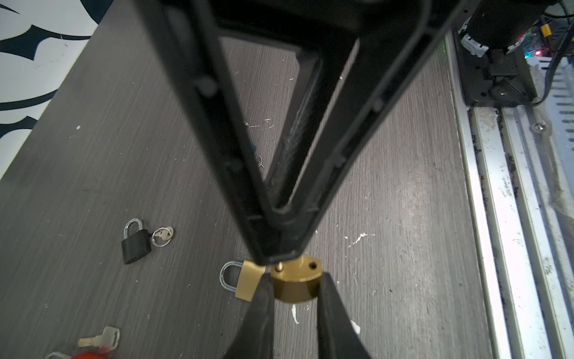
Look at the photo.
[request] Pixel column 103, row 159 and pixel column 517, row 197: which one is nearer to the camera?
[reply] pixel column 517, row 197
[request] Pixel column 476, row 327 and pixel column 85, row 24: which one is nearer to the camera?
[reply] pixel column 476, row 327
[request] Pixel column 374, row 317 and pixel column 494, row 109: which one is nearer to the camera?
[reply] pixel column 374, row 317
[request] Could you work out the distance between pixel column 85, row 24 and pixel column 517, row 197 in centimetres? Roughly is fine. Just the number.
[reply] 87
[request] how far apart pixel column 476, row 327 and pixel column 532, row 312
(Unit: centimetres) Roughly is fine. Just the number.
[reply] 5
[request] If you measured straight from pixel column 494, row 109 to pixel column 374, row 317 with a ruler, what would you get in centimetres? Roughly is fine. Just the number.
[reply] 28
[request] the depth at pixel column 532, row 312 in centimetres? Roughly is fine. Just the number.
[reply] 18
